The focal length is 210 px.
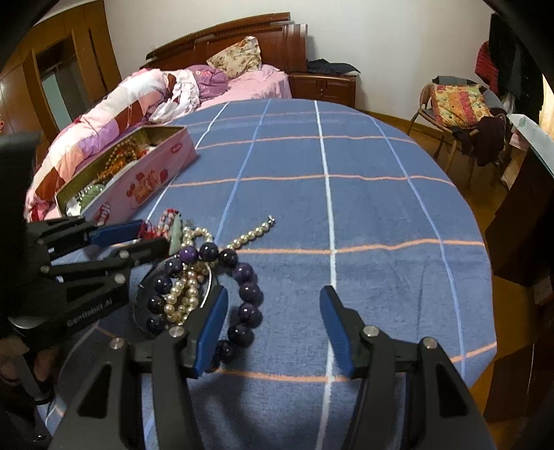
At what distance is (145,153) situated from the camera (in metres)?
0.305

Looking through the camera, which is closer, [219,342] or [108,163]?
[219,342]

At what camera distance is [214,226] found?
0.182 metres

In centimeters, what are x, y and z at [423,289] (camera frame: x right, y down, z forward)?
(10.2, 3.5, 11.2)

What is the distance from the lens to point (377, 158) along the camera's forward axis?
0.214 m

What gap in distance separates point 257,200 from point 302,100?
11.72 inches

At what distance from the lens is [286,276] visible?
0.143 meters

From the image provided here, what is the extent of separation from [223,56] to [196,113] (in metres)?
1.569

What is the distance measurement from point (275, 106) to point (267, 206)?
271 mm

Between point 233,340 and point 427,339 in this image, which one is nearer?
point 427,339

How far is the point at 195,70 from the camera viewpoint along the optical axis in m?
1.008

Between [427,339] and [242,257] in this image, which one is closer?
[427,339]

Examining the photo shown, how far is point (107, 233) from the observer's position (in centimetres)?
13.9

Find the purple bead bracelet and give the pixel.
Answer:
[249,294]

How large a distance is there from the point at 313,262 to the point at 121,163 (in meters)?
0.308

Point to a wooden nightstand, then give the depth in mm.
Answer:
[325, 86], 1302 mm

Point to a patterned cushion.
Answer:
[457,103]

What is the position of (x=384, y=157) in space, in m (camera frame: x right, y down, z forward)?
(0.136, -0.094, 0.214)

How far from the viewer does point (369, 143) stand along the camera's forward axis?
0.771 ft

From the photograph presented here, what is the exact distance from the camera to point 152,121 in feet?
2.866
